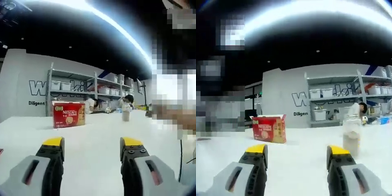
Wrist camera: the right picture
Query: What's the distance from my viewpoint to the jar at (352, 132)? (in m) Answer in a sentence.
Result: The range from the camera to the jar at (352, 132) is 0.210 m.
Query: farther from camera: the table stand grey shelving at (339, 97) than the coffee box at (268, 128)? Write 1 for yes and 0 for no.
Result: 1
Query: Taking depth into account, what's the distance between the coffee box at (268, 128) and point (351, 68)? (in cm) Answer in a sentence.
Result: The straight-line distance between the coffee box at (268, 128) and point (351, 68) is 318.8 cm.
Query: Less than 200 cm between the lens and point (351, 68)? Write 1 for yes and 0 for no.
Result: 0
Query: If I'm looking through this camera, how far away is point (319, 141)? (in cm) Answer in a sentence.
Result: Point (319, 141) lies at roughly 46.4 cm from the camera.
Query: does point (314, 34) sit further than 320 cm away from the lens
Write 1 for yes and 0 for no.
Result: 0
